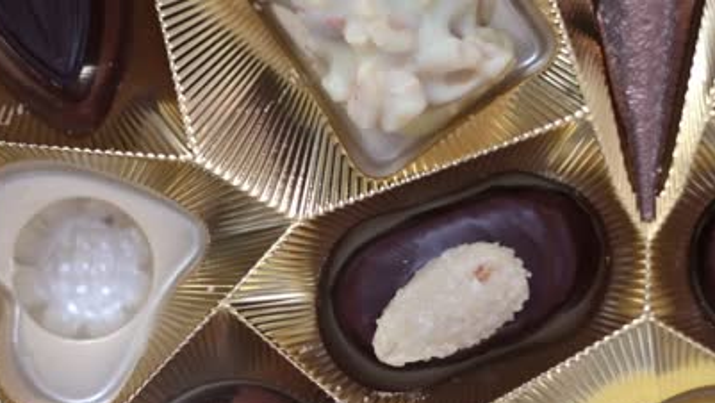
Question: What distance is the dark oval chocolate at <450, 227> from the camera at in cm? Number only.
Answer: 23.9

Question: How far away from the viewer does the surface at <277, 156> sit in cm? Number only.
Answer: 24.9

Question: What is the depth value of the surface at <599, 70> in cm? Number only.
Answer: 24.4

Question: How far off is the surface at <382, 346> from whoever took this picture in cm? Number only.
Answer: 23.9

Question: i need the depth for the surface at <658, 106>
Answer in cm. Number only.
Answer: 24.4

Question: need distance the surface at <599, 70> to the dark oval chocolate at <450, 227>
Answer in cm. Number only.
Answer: 2.7

